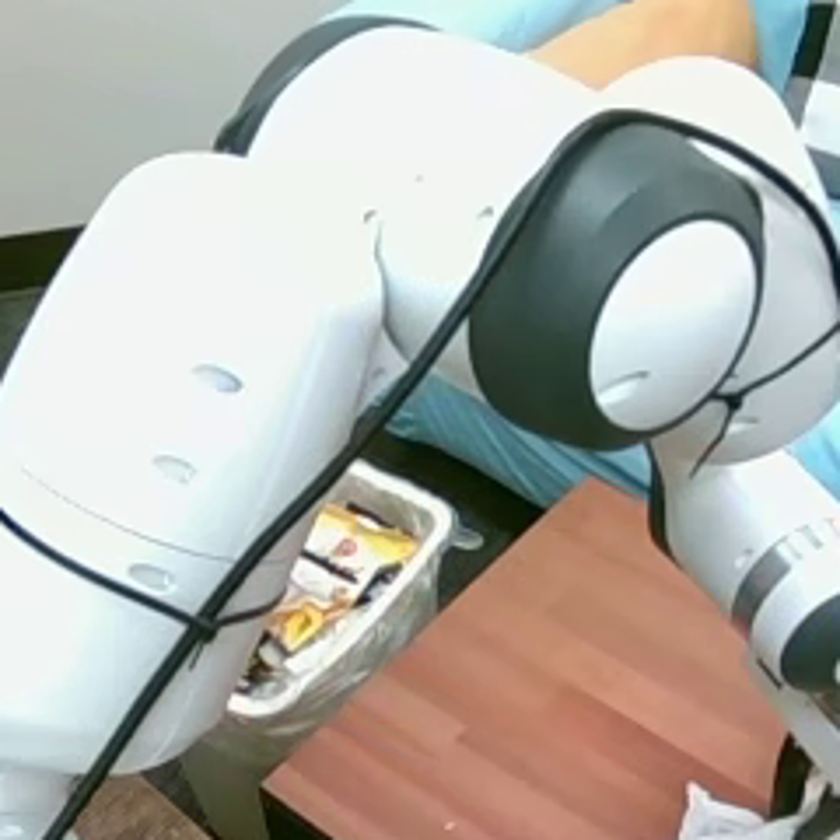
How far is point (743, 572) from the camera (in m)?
0.781
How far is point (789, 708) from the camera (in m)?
0.959
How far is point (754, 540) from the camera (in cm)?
77.9
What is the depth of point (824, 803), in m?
0.949
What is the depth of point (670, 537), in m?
0.829
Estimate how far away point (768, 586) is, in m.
0.766
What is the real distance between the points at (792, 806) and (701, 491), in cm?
31.5
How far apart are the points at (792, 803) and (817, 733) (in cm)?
9.0
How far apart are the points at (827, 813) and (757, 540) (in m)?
0.265
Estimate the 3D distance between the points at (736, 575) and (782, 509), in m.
0.046
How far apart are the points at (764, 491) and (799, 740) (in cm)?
24.7
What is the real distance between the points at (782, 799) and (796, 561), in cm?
29.6
